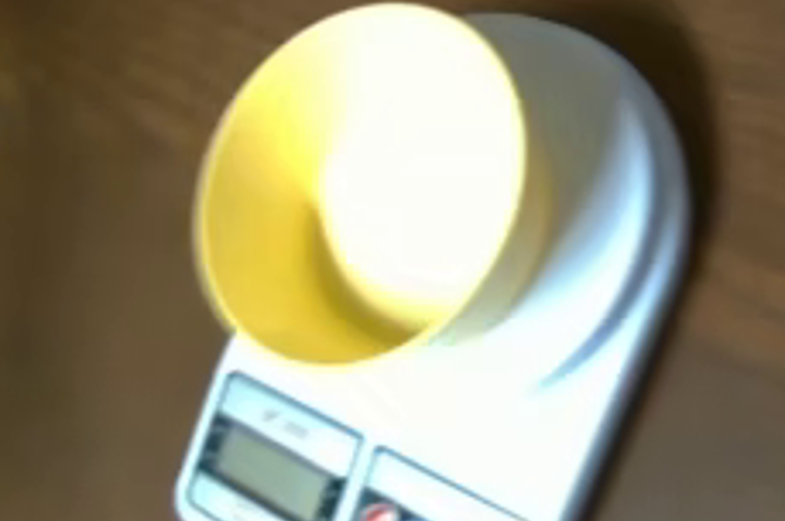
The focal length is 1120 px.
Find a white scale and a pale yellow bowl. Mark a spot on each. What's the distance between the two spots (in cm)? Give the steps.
White scale: at (385, 478), depth ≈ 38.3 cm
Pale yellow bowl: at (368, 221), depth ≈ 38.4 cm
Difference in the image plane ≈ 8.9 cm
Depth difference = 38.4 - 38.3 = 0.1 cm
Total distance = √(difference in the image plane² + depth difference²) = √(8.9² + 0.1²) = 8.9 cm
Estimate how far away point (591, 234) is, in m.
0.354
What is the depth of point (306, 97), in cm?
38.0
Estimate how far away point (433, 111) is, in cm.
37.3
